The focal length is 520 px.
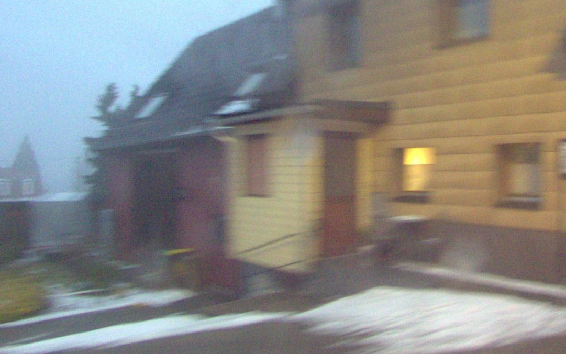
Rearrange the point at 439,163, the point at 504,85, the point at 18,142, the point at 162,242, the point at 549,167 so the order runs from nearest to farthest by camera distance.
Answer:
the point at 549,167, the point at 504,85, the point at 439,163, the point at 18,142, the point at 162,242

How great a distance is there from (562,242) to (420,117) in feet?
9.68

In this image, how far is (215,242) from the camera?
45.6 ft

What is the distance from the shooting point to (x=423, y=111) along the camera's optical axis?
8557 millimetres

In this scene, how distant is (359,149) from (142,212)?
10.7m

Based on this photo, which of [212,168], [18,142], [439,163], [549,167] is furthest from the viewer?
[212,168]

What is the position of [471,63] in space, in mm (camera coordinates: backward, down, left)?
(-7812, -1689, -2899)

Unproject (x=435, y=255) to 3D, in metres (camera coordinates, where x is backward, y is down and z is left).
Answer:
(-8.36, 1.24, -2.49)

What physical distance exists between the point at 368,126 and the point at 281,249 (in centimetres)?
266

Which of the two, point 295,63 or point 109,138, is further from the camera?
point 109,138

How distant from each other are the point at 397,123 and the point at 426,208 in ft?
5.02

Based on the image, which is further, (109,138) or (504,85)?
(109,138)

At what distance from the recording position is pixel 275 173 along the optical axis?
937cm

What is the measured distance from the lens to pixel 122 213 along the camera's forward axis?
1909 cm

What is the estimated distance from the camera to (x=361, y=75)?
31.9 ft

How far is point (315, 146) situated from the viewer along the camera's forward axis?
869 centimetres

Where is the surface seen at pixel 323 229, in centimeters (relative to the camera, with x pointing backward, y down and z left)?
(-869, 84, -69)

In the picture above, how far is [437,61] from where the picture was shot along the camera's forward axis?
328 inches

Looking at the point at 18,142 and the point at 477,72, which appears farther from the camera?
the point at 18,142

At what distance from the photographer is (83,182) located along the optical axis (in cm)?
3345

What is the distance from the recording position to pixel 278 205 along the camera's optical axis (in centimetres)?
925

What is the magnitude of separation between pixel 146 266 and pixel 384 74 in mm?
11639

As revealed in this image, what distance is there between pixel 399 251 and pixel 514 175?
2312mm
